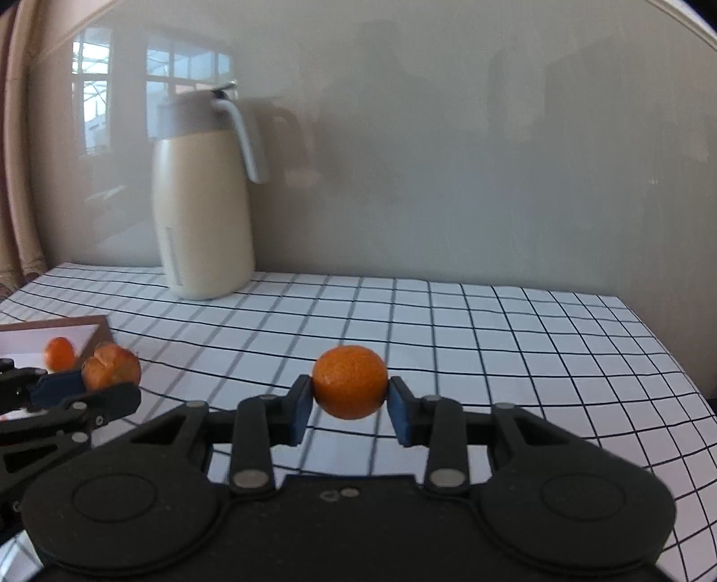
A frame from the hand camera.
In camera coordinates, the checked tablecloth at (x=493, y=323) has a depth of 0.367 meters.
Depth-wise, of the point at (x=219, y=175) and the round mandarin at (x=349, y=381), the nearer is the round mandarin at (x=349, y=381).
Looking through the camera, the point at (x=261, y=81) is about 0.380 meters away.
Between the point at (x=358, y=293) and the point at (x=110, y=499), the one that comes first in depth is the point at (x=110, y=499).
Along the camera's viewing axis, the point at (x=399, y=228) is 0.452 meters out.
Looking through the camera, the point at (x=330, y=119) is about 0.396 meters away.
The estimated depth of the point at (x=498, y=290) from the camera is 0.441 meters.
